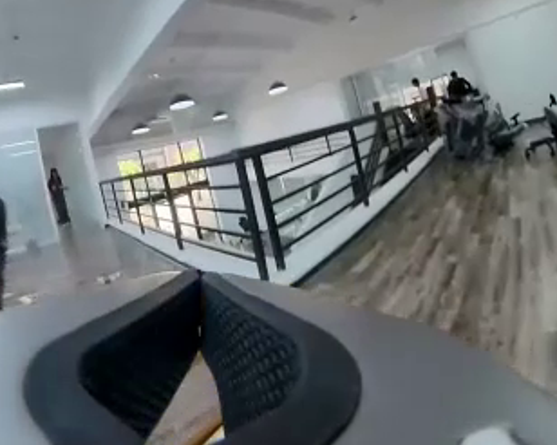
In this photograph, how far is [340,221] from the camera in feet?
9.311

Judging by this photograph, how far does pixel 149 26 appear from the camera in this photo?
5.874 ft

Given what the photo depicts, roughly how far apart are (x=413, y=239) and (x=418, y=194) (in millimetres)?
1207

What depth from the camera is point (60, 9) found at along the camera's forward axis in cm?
217.1

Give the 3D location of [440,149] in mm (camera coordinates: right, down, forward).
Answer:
(3064, -1172, 4890)

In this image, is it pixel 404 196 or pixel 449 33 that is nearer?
pixel 404 196

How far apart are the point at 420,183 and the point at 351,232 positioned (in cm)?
169.1

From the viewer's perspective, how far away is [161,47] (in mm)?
1992

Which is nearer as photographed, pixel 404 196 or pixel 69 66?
pixel 404 196

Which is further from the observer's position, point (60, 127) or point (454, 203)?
point (60, 127)

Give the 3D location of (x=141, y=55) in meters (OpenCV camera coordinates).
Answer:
(-1.267, -1.562, 2.034)

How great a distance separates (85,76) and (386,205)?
5.725m

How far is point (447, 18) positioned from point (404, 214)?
15.427 ft

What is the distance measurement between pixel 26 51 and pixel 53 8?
1424mm

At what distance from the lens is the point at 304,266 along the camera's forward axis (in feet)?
7.061

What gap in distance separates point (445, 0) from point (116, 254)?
748.1 cm

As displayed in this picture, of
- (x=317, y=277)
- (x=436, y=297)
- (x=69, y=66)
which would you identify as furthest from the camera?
(x=69, y=66)

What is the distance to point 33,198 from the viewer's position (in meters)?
3.879

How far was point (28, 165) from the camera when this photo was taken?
145.02 inches

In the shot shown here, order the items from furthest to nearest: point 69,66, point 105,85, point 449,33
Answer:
point 449,33, point 69,66, point 105,85

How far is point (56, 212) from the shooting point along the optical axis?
429.9cm

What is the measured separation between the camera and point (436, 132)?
5684 mm

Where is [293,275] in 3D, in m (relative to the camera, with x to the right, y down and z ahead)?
(0.112, 0.379, 2.050)
